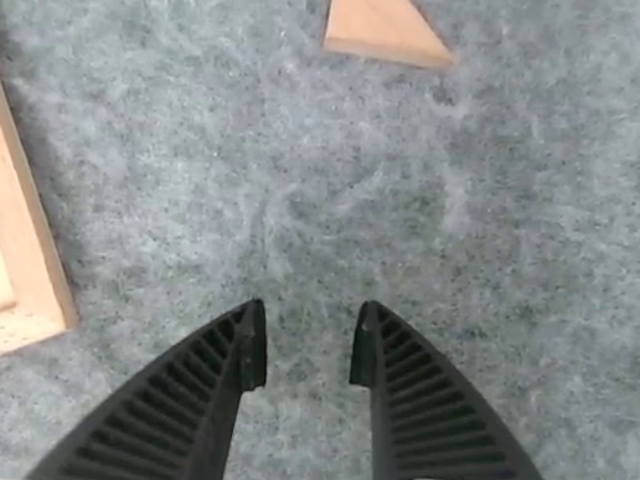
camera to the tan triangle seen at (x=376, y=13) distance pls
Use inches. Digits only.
5.9

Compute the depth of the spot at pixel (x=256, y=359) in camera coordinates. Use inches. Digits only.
4.6

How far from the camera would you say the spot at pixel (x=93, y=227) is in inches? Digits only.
5.8

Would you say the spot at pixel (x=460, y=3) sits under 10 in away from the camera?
yes

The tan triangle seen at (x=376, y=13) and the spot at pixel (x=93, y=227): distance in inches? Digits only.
3.7

